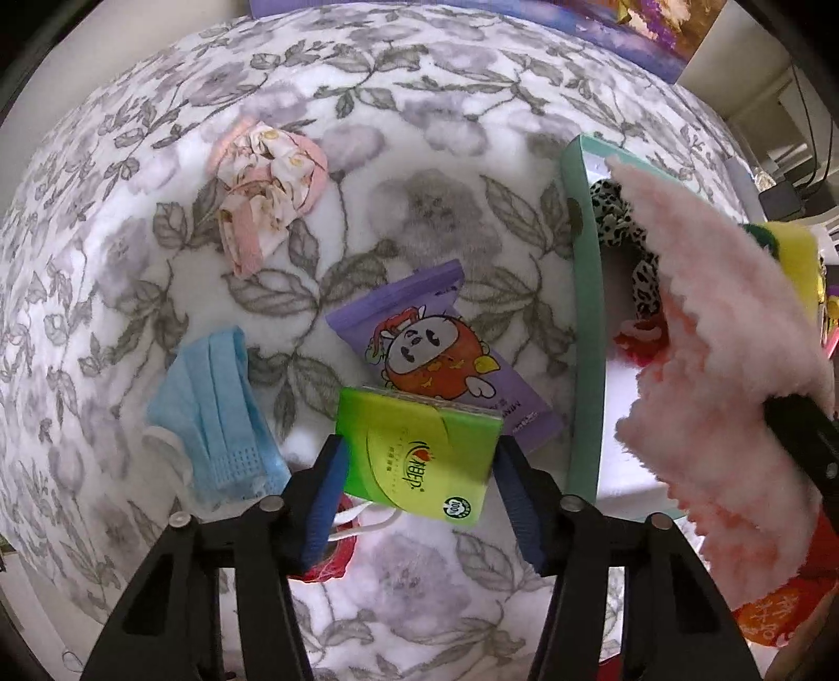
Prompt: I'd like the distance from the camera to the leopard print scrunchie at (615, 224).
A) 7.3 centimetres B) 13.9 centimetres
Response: B) 13.9 centimetres

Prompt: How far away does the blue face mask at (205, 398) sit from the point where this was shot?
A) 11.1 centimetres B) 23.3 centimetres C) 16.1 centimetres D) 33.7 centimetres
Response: A) 11.1 centimetres

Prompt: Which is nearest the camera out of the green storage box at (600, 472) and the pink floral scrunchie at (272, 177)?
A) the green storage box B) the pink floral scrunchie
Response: B) the pink floral scrunchie

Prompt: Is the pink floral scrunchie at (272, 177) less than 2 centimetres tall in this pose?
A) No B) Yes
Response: A) No

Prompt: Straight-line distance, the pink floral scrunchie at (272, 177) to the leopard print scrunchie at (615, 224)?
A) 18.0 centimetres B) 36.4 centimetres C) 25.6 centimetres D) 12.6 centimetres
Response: A) 18.0 centimetres

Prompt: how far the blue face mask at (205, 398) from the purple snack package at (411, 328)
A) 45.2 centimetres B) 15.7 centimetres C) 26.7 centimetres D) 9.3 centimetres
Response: D) 9.3 centimetres

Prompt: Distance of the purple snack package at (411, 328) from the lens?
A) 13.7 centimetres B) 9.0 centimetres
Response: A) 13.7 centimetres

